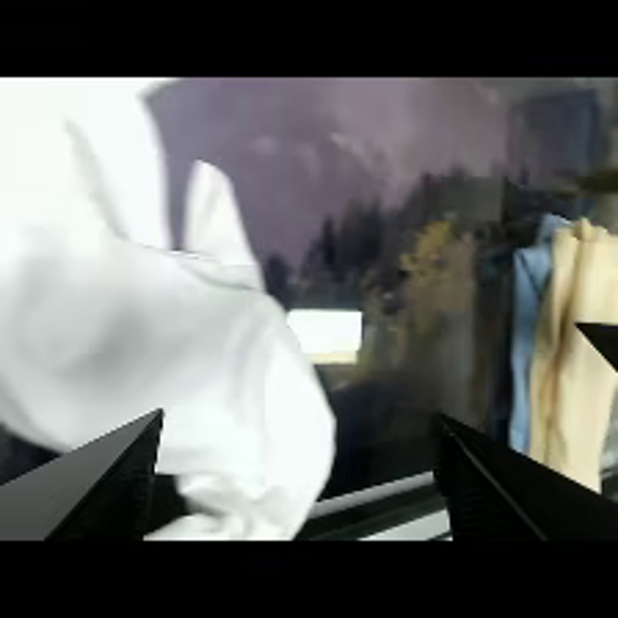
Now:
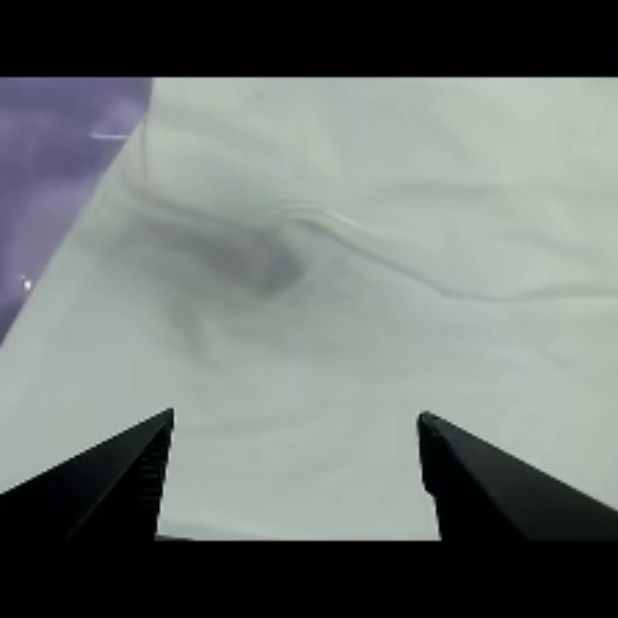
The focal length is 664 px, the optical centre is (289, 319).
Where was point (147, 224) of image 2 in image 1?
out of view
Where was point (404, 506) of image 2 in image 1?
out of view
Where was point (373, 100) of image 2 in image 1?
out of view
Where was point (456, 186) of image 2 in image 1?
out of view
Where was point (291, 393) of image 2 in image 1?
out of view
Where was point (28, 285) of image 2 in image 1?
out of view
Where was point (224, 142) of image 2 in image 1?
out of view
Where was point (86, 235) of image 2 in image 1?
out of view
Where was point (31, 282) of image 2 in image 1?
out of view
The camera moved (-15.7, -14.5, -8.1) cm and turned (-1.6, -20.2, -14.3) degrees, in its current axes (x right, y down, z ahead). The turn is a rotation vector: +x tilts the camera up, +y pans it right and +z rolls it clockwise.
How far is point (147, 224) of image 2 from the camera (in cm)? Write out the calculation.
Same point in image 1: out of view, so can't triangulate
Estimated depth: about 31.4 cm
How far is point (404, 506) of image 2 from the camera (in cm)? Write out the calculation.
Same point in image 1: out of view, so can't triangulate
Estimated depth: about 41.6 cm
